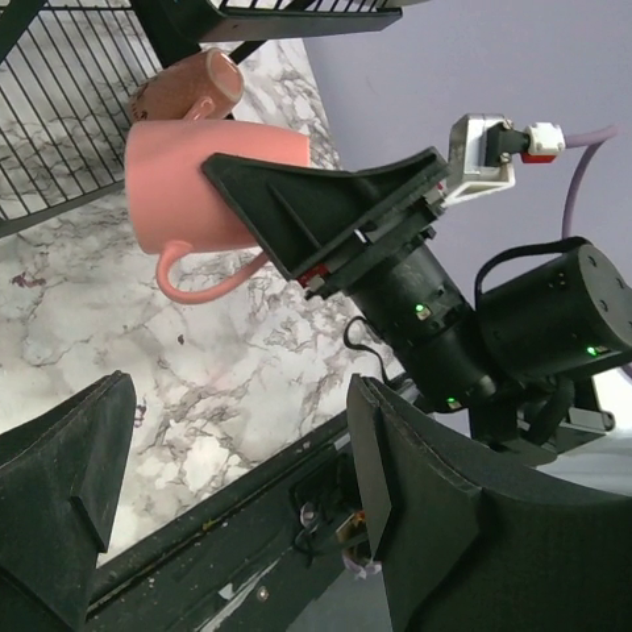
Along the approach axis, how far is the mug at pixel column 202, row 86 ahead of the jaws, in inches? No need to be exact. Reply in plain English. In the pointing direction, the distance still to close between the jaws and the mug at pixel column 202, row 86 is 13 inches.
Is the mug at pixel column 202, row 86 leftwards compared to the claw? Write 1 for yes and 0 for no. 1
